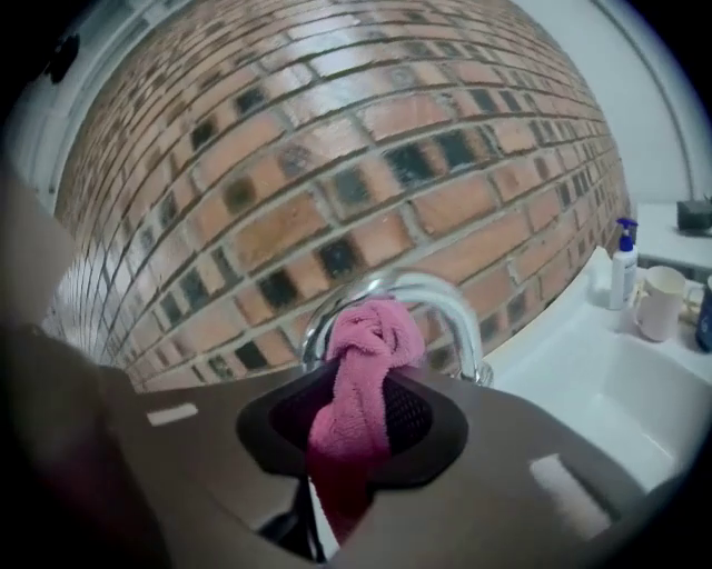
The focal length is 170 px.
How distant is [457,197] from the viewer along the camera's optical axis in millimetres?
164

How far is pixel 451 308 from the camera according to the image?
108mm

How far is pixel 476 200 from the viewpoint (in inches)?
6.50

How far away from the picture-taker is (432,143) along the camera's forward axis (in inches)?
5.88

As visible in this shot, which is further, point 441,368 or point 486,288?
point 441,368

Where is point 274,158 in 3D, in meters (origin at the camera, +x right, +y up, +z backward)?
(-0.089, 0.132, -0.147)

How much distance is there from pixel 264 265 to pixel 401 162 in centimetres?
18.6

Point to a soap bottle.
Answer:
(623, 263)

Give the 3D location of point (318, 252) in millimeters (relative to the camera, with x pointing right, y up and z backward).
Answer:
(-40, 29, -173)

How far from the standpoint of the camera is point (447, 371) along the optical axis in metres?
0.218

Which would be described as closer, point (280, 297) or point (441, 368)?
point (280, 297)

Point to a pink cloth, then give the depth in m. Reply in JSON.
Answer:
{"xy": [366, 349], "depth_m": 0.089}

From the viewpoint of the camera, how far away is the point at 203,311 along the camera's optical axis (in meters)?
0.182

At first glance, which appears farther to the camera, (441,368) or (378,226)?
(441,368)

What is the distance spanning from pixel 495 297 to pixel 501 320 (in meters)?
0.045

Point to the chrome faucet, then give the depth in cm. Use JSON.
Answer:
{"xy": [447, 302], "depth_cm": 10.5}

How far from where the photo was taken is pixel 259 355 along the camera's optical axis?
7.84 inches

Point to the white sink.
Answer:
(601, 382)

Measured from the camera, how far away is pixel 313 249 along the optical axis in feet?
0.563

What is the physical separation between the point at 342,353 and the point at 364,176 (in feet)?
0.539

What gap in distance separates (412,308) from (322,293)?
4.15 inches

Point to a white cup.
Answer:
[659, 302]
